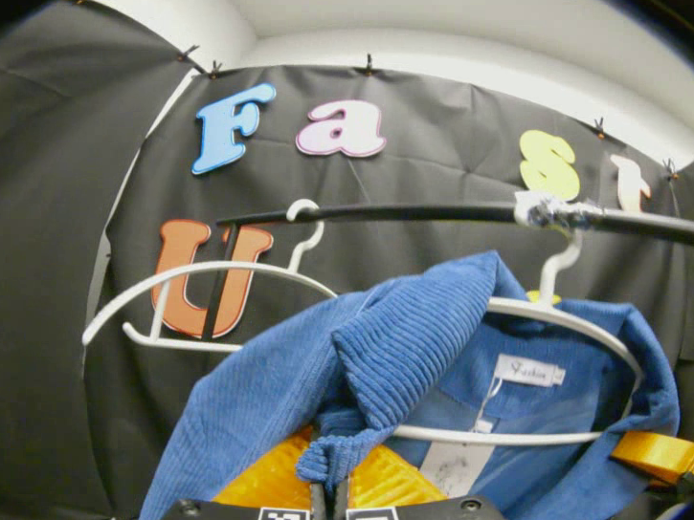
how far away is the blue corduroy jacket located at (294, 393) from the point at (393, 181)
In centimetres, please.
About 62.5 centimetres.
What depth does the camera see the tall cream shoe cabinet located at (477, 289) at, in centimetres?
This photo doesn't show any tall cream shoe cabinet.
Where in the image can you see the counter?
I can't see the counter here.
